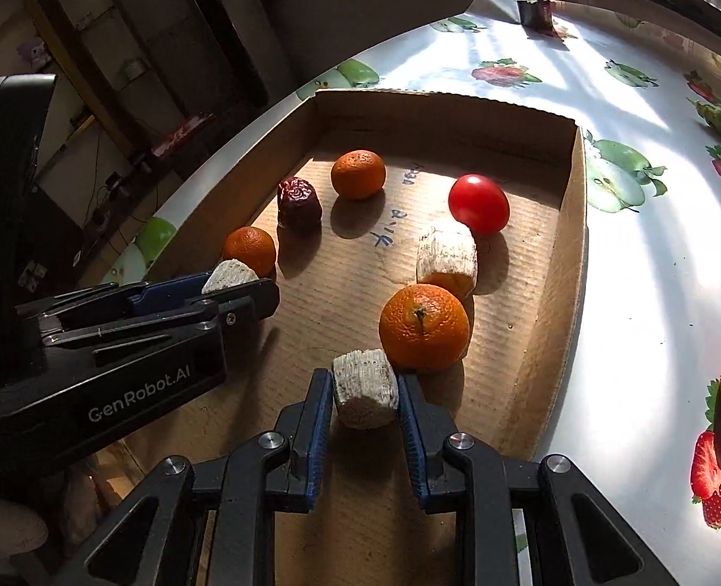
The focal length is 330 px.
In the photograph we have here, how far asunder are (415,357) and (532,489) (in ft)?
0.21

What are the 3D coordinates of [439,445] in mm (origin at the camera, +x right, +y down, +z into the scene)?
(21, 40, 77)

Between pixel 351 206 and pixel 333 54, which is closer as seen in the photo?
pixel 351 206

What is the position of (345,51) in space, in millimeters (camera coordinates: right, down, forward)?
(-79, -1260, 1353)

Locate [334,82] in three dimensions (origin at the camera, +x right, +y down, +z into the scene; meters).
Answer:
(-0.026, -0.209, 0.275)

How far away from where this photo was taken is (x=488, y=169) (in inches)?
7.22

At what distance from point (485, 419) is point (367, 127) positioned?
0.22 meters

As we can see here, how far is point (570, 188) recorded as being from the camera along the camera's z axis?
0.14 metres

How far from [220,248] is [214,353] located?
14.4 centimetres

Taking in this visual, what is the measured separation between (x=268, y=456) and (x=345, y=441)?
59mm

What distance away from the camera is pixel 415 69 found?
0.29 m

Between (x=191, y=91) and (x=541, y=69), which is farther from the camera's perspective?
(x=191, y=91)

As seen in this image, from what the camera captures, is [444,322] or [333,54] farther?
[333,54]

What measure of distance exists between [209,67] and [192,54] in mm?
136

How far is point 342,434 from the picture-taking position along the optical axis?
0.13 metres

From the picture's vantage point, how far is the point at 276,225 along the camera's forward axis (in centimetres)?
20.5

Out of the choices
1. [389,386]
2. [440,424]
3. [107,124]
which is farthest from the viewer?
[107,124]

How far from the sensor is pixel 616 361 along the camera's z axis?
0.11 meters

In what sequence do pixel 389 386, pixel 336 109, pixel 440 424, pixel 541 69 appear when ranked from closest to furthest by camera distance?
pixel 440 424, pixel 389 386, pixel 336 109, pixel 541 69

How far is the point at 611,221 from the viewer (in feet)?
0.48

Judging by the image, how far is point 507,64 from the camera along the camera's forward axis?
0.878ft

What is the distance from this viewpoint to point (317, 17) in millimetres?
1213

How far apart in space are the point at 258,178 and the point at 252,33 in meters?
1.69
